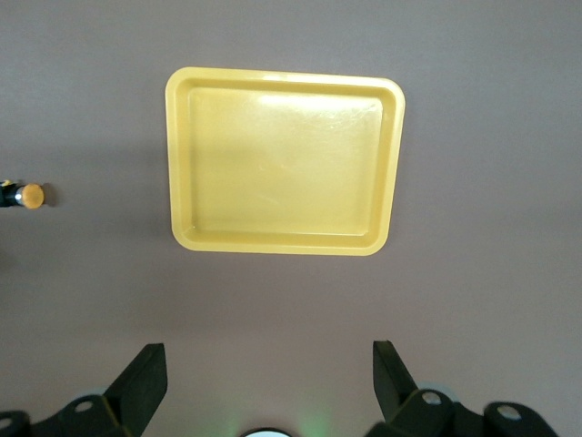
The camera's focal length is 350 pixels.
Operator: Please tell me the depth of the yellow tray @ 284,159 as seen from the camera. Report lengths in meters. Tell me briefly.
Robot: Looks like 0.535 m.
